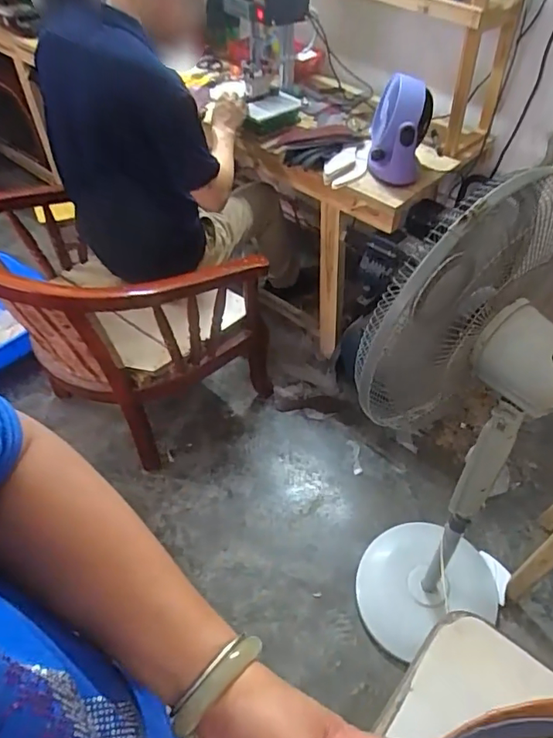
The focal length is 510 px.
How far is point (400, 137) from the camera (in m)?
1.31
